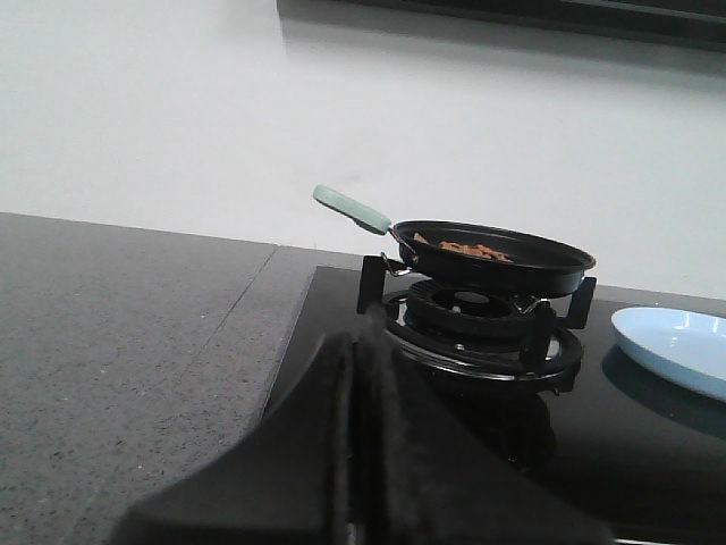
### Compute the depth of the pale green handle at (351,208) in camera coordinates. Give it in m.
~0.41 m

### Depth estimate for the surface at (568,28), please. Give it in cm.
~66 cm

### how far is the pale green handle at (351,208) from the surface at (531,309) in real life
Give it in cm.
~16 cm

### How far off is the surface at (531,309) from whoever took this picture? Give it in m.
~0.42 m

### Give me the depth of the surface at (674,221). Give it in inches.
~29 in

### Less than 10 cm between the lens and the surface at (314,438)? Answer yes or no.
yes

